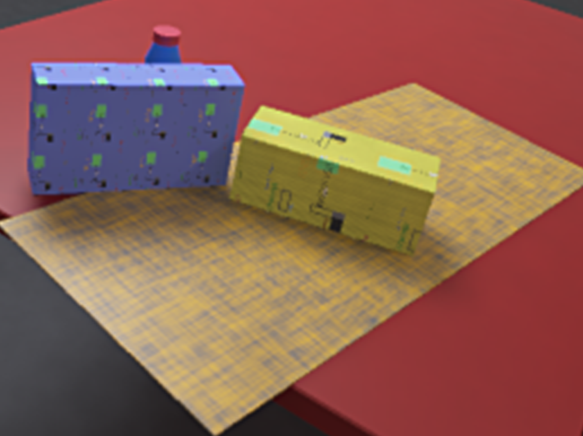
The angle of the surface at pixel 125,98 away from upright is 0°.
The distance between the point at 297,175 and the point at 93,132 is 20.5 centimetres.
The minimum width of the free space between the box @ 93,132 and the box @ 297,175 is 1.1 centimetres.
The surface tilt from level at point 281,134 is 2°.
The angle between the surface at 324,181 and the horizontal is 90°.
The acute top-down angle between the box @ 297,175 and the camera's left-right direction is 14°.
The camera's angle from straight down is 56°.
